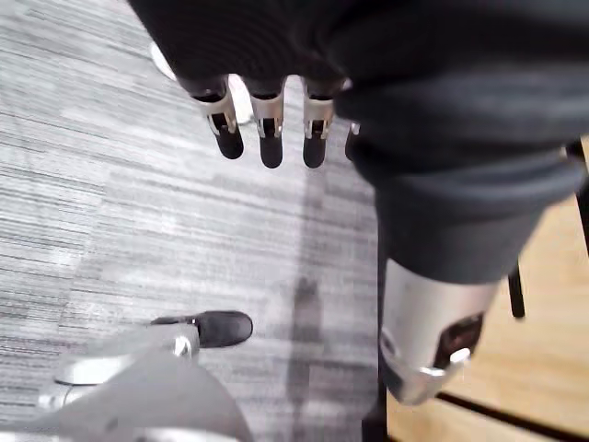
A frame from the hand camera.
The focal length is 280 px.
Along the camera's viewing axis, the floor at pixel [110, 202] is 64.0 cm out.
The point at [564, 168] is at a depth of 5.4 cm.
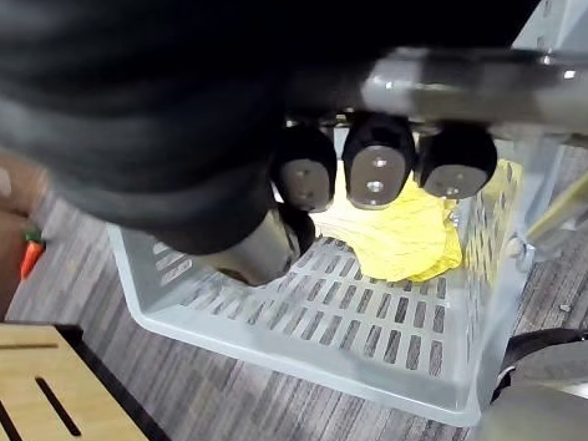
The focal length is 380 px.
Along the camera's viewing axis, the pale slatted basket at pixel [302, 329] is 30.4 cm out.
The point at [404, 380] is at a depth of 25.2 cm.
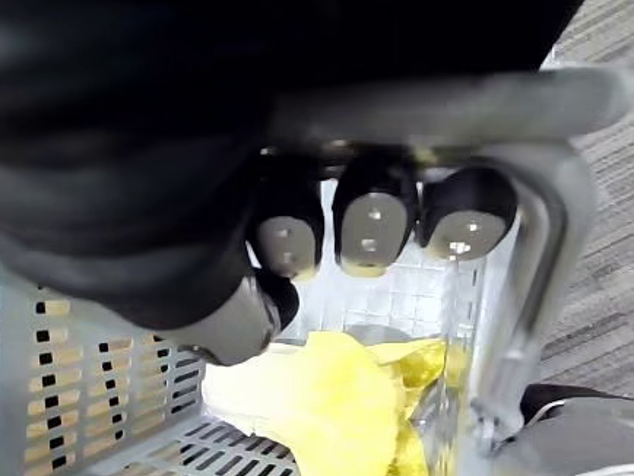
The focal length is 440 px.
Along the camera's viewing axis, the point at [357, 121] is 6.7 cm out.
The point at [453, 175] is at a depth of 7.8 cm.
